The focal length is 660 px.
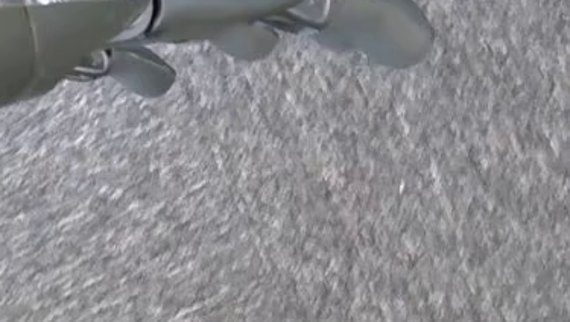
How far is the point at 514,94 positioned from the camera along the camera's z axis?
0.724m

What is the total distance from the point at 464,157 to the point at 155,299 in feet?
1.232

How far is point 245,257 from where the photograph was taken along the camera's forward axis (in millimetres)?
734

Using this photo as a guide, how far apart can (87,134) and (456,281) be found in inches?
17.88

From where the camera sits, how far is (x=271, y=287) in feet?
2.379

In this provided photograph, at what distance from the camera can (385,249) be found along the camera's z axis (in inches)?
28.20

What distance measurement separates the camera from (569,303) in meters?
0.681

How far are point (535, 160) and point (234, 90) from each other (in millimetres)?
331

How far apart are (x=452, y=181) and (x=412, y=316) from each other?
15.0 cm

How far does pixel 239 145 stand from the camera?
29.66 inches

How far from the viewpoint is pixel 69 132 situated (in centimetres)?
78.1

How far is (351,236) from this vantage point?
723 millimetres

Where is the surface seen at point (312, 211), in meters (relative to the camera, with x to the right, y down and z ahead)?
(0.028, 0.057, 0.732)

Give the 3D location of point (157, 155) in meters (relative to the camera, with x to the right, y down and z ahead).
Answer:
(-0.151, -0.006, 0.764)

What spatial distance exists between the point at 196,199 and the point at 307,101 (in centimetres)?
16.8

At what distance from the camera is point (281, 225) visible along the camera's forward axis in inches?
28.90

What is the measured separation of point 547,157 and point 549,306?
15.3cm

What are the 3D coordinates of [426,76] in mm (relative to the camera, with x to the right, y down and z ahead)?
(150, -89, 739)
